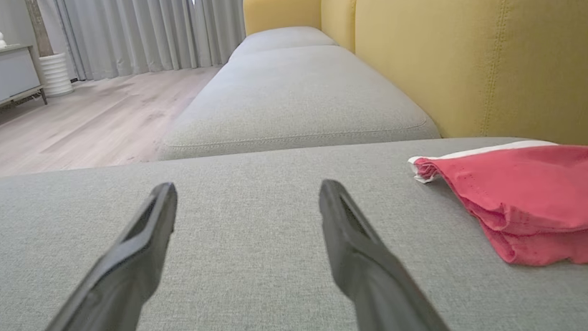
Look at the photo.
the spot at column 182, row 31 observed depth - 353 cm.
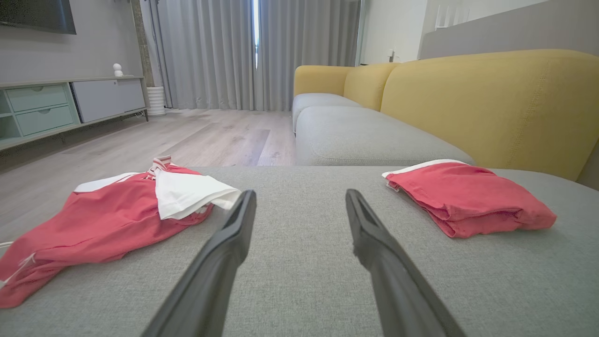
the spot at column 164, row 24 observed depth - 313 cm.
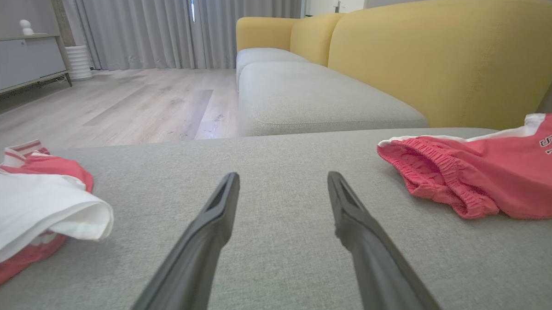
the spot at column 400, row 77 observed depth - 85 cm.
